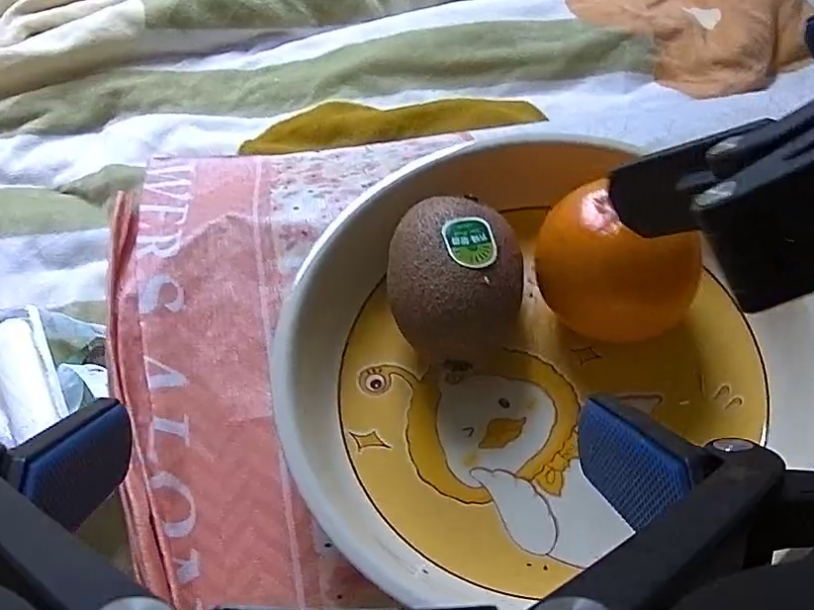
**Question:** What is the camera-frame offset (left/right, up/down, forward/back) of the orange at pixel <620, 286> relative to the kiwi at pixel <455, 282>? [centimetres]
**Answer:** right: 5.6; down: 0.1; back: 1.0

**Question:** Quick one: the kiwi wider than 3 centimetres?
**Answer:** Yes.

